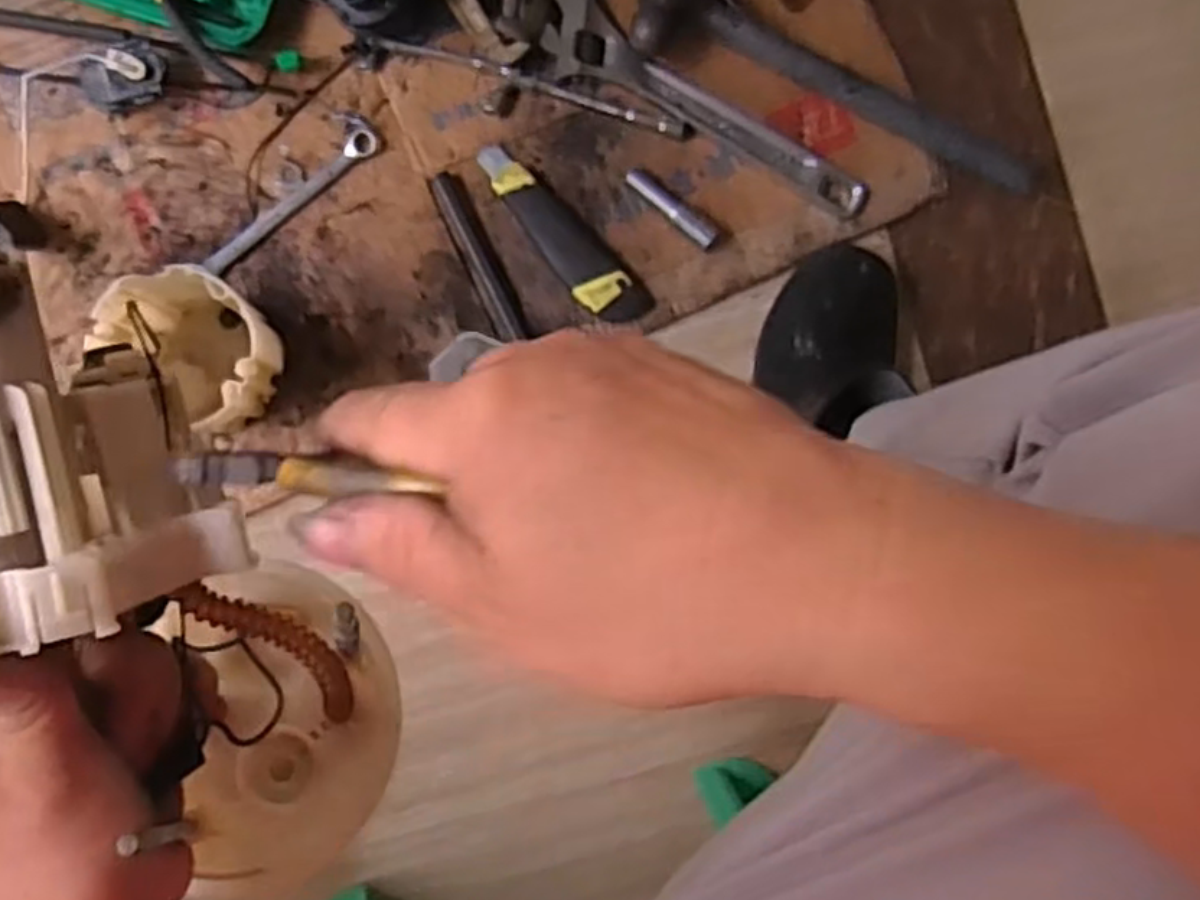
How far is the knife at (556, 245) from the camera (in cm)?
72.1
